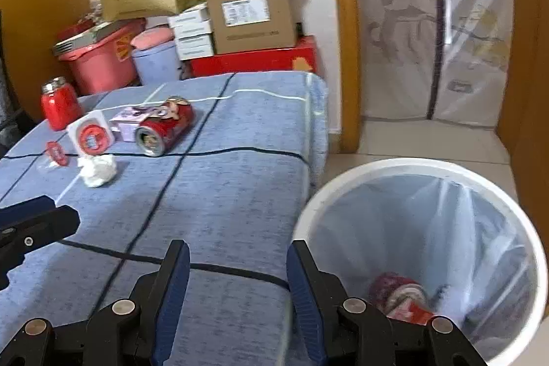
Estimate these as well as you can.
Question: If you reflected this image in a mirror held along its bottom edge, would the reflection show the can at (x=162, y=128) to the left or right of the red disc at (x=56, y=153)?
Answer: Right

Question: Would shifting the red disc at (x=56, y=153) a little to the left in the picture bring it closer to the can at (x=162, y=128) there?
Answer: No

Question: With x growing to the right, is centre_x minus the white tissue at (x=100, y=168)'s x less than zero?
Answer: No

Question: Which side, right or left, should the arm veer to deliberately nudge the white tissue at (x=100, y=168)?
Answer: Left

